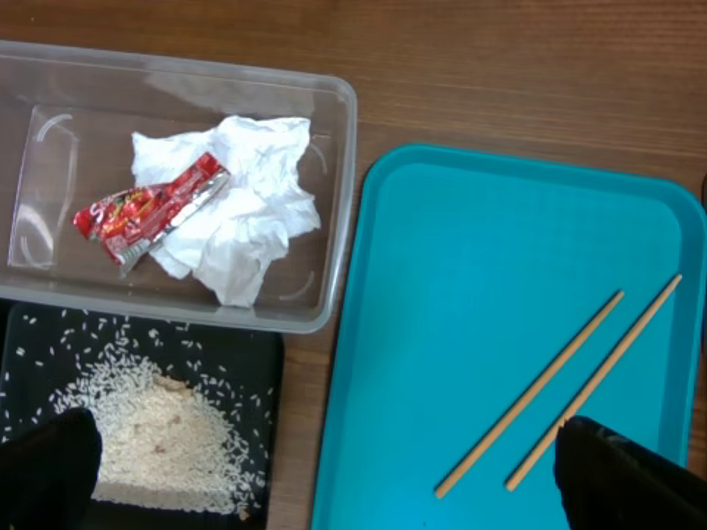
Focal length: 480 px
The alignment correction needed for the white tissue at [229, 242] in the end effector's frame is 9 centimeters to the left and 9 centimeters down.
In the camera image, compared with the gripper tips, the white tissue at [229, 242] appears higher.
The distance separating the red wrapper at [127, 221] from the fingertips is 36 centimeters.
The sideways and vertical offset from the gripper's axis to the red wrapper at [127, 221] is 17 centimeters to the left and 7 centimeters down.
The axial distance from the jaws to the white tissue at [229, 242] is 31 centimeters.
